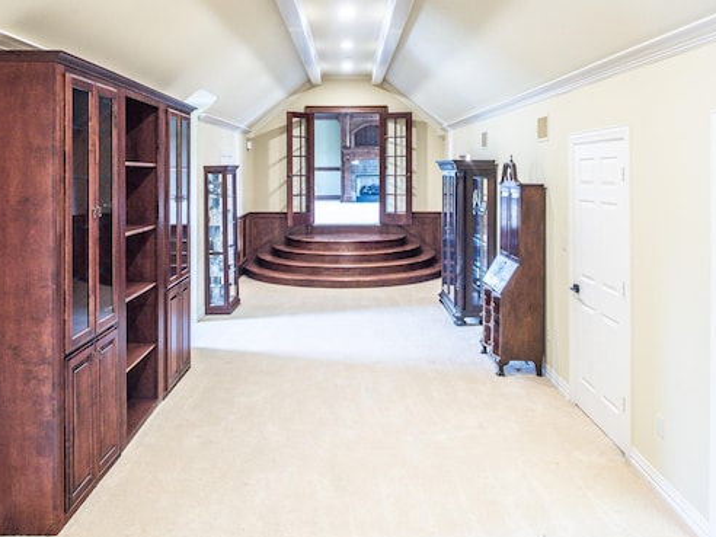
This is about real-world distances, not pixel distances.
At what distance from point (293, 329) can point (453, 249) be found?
213 centimetres

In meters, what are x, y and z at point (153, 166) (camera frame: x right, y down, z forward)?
(-1.39, -0.69, 4.67)

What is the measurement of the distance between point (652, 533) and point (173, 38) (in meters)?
4.37

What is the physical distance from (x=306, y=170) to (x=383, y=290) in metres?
2.86

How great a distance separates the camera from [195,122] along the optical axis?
7687mm

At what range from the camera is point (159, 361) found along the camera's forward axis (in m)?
4.89

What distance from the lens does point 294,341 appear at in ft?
22.9

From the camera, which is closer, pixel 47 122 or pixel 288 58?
pixel 47 122

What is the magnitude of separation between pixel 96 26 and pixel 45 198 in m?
1.39

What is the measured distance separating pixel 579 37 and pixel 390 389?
284 cm

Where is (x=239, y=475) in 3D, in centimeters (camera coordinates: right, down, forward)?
(-65, 114, 377)

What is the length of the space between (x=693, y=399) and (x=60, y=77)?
125 inches

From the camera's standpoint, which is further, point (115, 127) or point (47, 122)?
point (115, 127)

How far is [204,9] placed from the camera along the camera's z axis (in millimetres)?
4877

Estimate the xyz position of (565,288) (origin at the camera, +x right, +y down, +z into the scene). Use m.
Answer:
(1.56, 0.15, 5.20)

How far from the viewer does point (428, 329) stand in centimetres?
749

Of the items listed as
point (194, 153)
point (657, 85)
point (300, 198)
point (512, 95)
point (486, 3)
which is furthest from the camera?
point (300, 198)

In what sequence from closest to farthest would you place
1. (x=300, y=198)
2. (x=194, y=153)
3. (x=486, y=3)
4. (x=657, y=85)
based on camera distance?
(x=657, y=85), (x=486, y=3), (x=194, y=153), (x=300, y=198)

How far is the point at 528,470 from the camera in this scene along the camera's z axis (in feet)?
12.5

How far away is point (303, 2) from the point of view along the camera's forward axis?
6.14m

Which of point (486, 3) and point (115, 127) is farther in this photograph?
point (486, 3)

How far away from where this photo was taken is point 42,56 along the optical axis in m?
2.95

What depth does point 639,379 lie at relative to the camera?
12.5 ft
